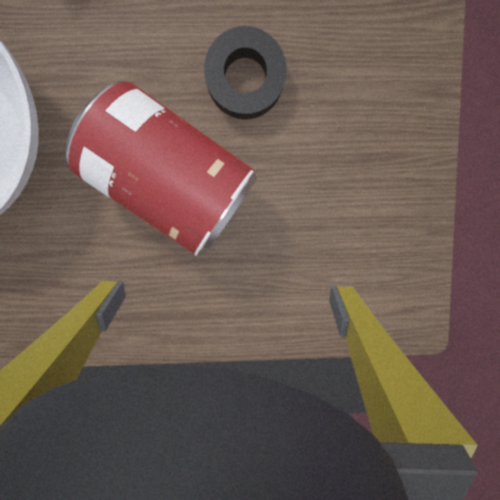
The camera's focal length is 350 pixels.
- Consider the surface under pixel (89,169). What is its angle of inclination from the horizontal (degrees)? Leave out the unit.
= 42
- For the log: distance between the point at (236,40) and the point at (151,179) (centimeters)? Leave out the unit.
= 12.7
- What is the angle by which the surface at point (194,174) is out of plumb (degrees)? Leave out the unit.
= 74
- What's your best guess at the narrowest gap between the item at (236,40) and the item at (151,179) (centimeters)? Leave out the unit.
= 2.9
